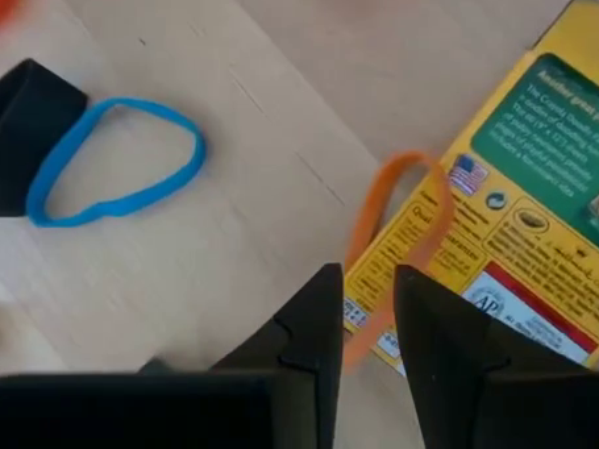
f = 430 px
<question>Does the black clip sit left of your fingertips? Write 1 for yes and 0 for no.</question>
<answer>1</answer>
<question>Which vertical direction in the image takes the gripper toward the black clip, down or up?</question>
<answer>Up</answer>
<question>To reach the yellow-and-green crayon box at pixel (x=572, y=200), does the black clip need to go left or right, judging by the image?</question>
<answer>Right</answer>
